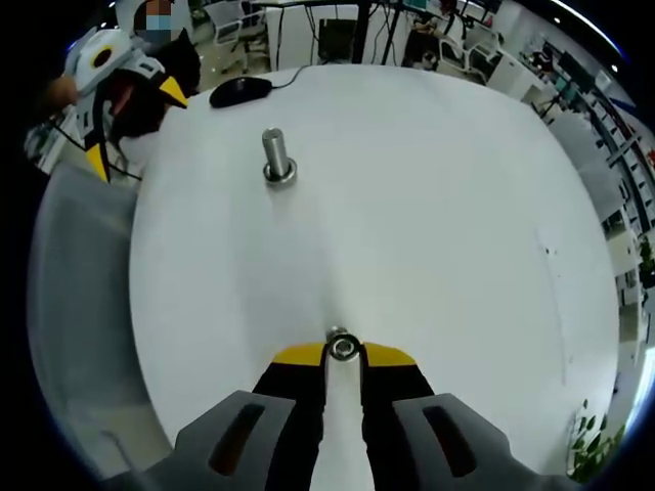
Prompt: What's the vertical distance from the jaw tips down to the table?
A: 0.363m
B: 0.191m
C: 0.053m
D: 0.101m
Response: C

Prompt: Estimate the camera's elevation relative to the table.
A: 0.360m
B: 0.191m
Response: B

